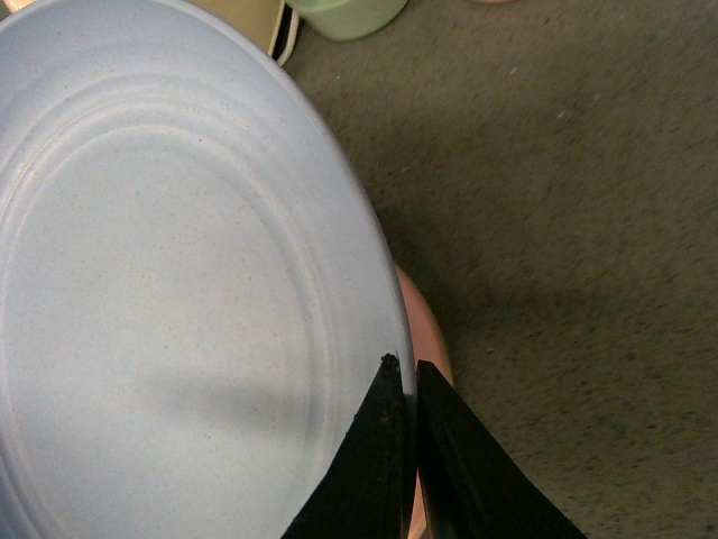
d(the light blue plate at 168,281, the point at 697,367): 23.2 cm
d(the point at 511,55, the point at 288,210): 25.5 cm
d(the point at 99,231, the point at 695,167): 28.3 cm
